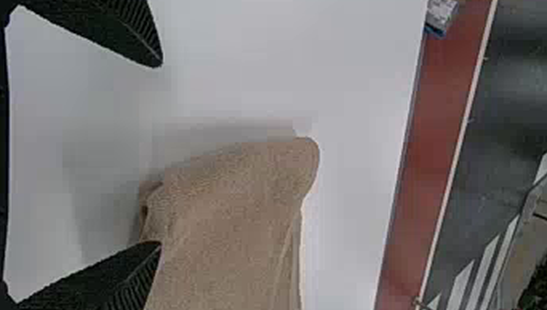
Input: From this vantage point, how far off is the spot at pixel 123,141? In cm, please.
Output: 25.5 cm.
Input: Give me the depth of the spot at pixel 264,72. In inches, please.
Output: 12.3 in.
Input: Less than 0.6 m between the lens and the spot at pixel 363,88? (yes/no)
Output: Yes.
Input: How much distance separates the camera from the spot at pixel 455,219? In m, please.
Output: 3.374 m.
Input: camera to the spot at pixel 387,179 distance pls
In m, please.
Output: 0.518 m.
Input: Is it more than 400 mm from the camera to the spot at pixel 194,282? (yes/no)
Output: No.
